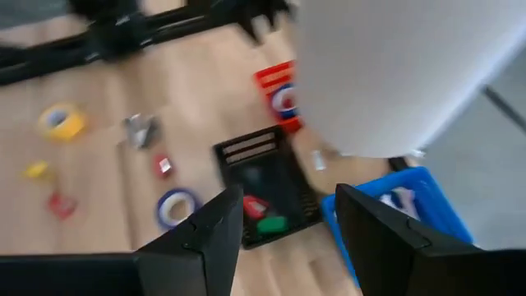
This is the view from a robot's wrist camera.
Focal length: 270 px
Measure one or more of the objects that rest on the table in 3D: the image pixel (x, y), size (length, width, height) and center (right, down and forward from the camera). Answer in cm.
1. silver metal part: [141, 130], [6.4, 5.6, 1.6], [-21.5, -3.2, 46.4] cm

